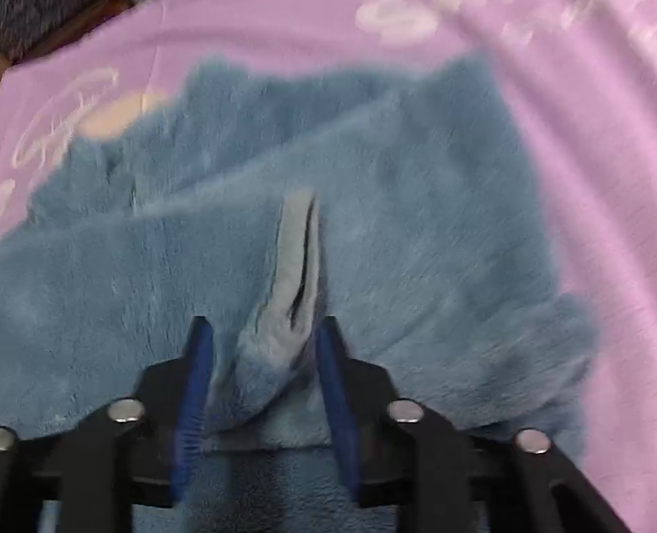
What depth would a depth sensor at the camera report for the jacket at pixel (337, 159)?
0.164 m.
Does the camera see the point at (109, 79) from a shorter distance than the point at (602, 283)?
No.
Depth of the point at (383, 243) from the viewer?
0.147 m.
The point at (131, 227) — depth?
0.172 m.
